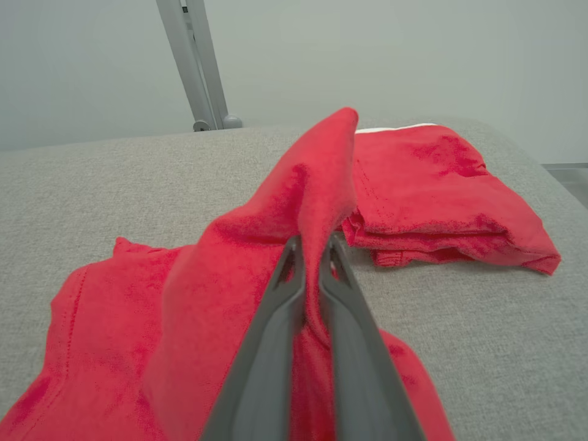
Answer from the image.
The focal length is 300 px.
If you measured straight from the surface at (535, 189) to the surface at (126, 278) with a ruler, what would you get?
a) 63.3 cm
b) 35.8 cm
b)
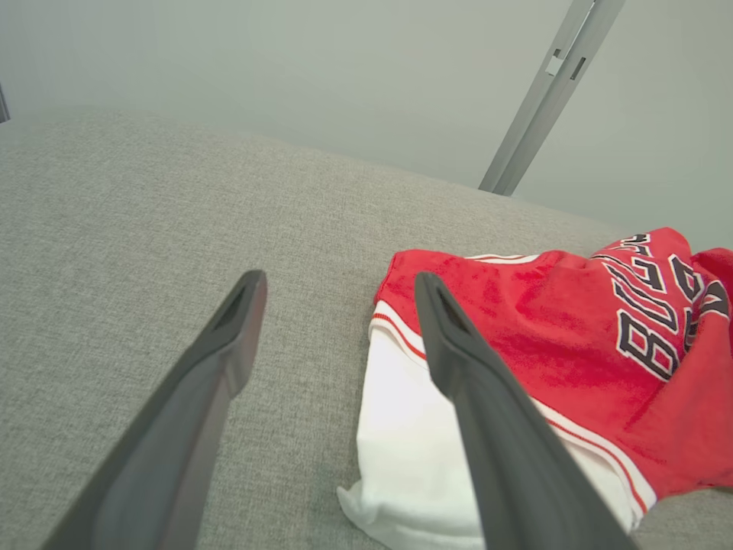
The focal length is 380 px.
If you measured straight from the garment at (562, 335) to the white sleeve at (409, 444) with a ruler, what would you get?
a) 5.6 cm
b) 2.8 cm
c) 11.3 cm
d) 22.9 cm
c)
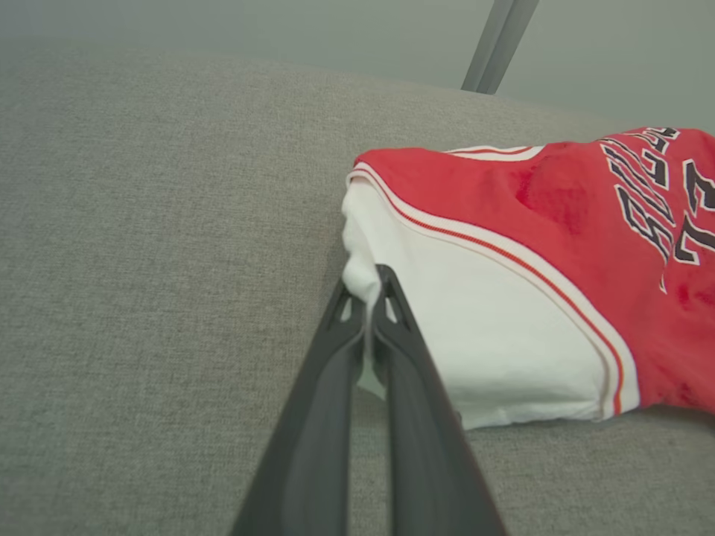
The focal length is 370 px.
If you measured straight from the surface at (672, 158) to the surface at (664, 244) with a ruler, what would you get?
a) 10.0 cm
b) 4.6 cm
a)
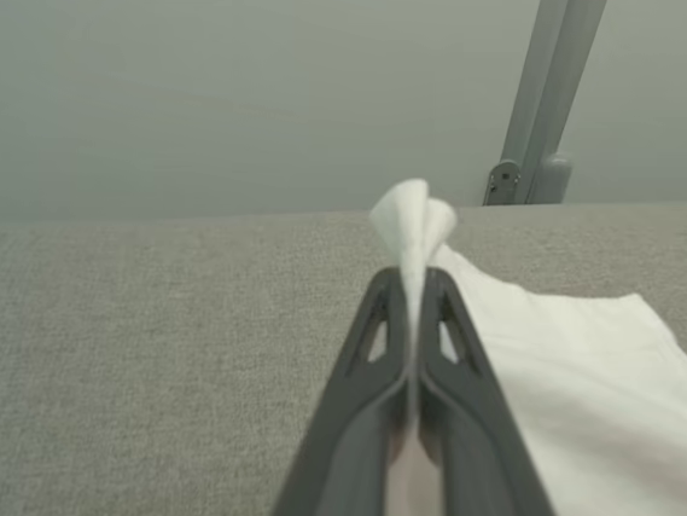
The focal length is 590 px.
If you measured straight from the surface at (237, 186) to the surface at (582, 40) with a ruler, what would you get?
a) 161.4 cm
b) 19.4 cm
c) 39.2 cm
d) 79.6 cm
c)
